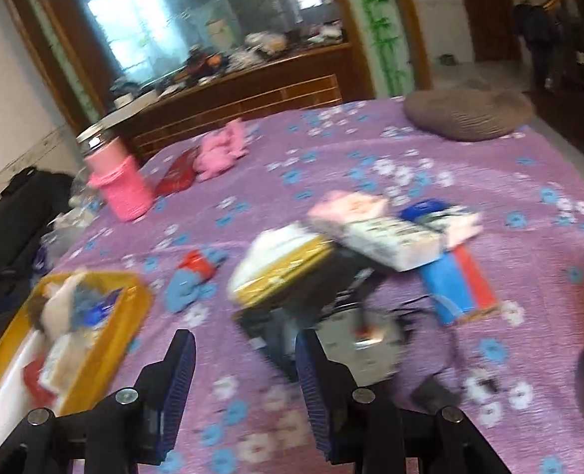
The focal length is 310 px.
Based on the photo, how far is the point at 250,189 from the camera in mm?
449

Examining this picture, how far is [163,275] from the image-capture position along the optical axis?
1.145 feet

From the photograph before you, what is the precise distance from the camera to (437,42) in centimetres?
329.9

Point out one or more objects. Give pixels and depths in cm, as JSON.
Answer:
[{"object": "blue-and-red soft toy", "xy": [189, 280], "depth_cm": 29.9}, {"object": "clock", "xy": [364, 345], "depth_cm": 16.7}, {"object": "pink plush", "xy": [221, 147], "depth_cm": 56.1}, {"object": "pink bottle", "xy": [119, 185], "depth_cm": 45.9}, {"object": "gold box", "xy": [284, 265], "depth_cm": 23.2}, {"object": "brown cushion", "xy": [469, 112], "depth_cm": 40.3}]

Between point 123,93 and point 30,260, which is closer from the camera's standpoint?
point 30,260

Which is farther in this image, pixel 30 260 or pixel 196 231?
pixel 30 260

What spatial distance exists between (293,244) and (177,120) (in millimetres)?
1183

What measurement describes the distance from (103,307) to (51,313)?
8.6 cm

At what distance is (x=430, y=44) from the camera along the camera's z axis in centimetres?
333.4

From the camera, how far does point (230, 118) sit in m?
1.174

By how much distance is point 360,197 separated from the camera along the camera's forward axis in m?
0.331

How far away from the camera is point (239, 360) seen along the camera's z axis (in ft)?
0.776

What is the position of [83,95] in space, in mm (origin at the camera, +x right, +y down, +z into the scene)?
(-1080, -800, 1255)

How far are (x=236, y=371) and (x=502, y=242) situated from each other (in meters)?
0.275

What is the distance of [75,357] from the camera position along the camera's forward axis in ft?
0.750

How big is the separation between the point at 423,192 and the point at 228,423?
1.042ft

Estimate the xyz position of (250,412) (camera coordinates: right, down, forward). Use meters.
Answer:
(-0.027, 0.129, 0.199)

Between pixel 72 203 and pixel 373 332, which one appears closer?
pixel 373 332
